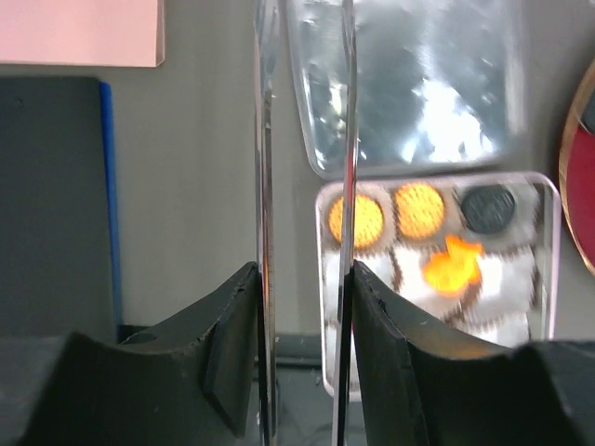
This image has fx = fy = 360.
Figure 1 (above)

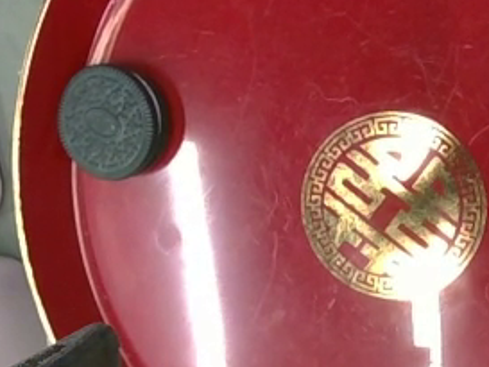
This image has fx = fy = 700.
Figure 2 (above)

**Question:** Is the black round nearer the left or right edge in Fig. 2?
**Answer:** Left.

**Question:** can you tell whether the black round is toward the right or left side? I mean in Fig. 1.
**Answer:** Right.

